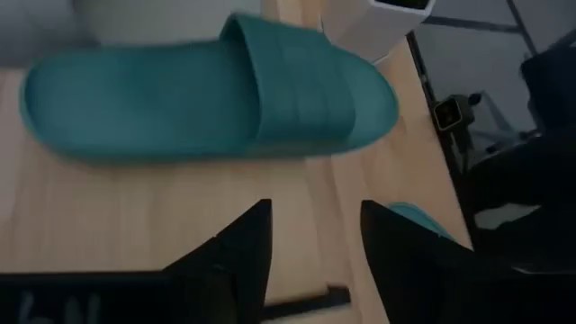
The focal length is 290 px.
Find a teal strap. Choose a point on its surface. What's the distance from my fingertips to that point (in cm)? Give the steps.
Where the fingertips would meet: pixel (317, 215), depth ≈ 11.0 cm
Teal strap: pixel (307, 104), depth ≈ 19.4 cm
Ahead = object depth - fingertip depth = 19.4 - 11.0 = 8.4 cm
Right of the fingertips ≈ 0.1 cm
Down from the fingertips ≈ -5.9 cm
Total distance = √(ahead² + right² + down²) = √(8.4² + 0.1² + (-5.9)²) = 10.3 cm
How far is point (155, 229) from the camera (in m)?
0.198
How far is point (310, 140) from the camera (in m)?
0.207
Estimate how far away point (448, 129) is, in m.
0.459
